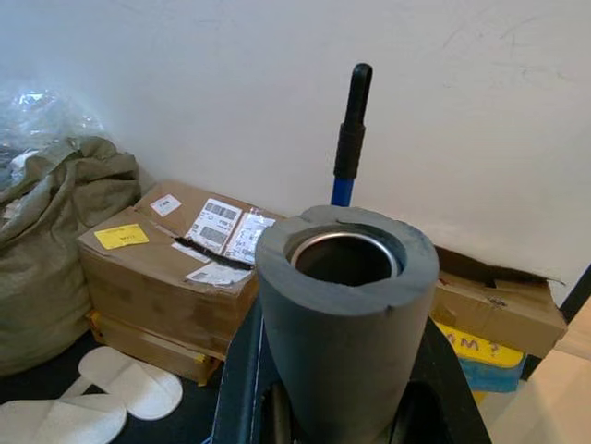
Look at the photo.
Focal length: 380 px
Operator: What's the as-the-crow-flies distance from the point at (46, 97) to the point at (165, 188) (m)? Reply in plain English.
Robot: About 0.373 meters, straight-line.
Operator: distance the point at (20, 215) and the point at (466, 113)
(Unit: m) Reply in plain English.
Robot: approx 0.863 meters
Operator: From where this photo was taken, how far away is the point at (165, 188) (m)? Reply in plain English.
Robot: I'd estimate 0.987 meters.
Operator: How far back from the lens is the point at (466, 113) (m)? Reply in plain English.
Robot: About 0.684 meters.
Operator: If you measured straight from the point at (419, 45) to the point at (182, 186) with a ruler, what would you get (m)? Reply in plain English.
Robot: roughly 0.656 meters
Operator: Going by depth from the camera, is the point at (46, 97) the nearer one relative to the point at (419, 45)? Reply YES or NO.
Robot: NO.
